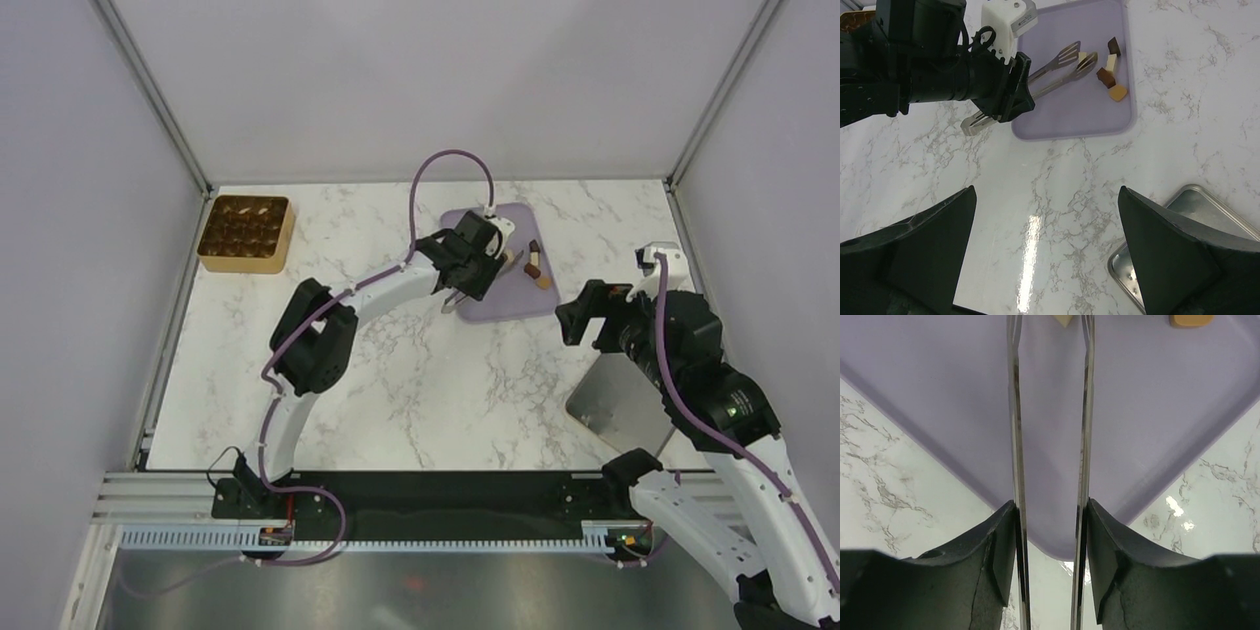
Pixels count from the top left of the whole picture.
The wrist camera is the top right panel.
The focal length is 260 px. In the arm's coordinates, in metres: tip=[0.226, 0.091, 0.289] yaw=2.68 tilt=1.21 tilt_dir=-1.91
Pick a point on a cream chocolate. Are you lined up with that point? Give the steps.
Cream chocolate: pixel (1082, 57)
Going straight down, the gripper lands at: (1098, 225)
Gap right in the image ≈ -0.007 m
Gap up in the image ≈ 0.305 m
Image right, in the arm's axes = (cos(yaw), sin(yaw)) = (cos(2.68), sin(2.68)) = (-0.895, 0.445)
Image up, in the arm's axes = (-sin(yaw), cos(yaw)) = (-0.445, -0.895)
Move = gap right × image right + gap up × image up = -0.007 × (-0.895, 0.445) + 0.305 × (-0.445, -0.895) = (-0.129, -0.276) m
Target = tip + move = (0.226, 0.091) + (-0.129, -0.276) = (0.097, -0.185) m
Length of the move = √((-0.129)² + (-0.276)²) = 0.305 m
Lined up (within 0.02 m)? 0.305 ≥ 0.02, so no
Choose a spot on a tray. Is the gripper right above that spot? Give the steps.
Tray: pixel (1063, 118)
Going straight down, the gripper lands at: (1098, 225)
Gap right in the image ≈ -0.051 m
Gap up in the image ≈ 0.192 m
Image right, in the arm's axes = (cos(yaw), sin(yaw)) = (cos(2.68), sin(2.68)) = (-0.895, 0.445)
Image up, in the arm's axes = (-sin(yaw), cos(yaw)) = (-0.445, -0.895)
Move = gap right × image right + gap up × image up = -0.051 × (-0.895, 0.445) + 0.192 × (-0.445, -0.895) = (-0.040, -0.195) m
Target = tip + move = (0.226, 0.091) + (-0.040, -0.195) = (0.186, -0.104) m
Length of the move = √((-0.040)² + (-0.195)²) = 0.199 m
Lined up (within 0.02 m)? 0.199 ≥ 0.02, so no
